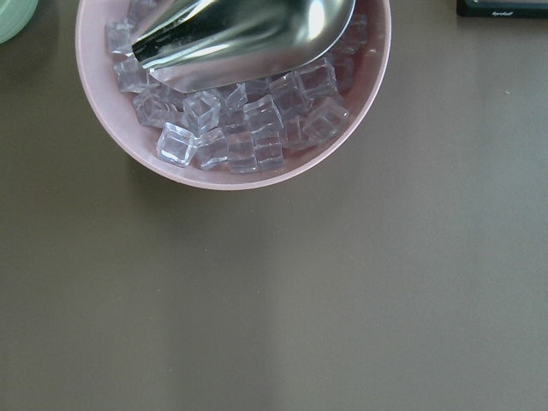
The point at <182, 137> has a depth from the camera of 28.4 cm.
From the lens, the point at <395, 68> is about 33.4 cm away.
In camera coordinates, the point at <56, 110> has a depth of 35.1 cm.
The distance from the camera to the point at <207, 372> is 34.0 cm.
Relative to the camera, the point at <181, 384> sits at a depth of 34.1 cm.
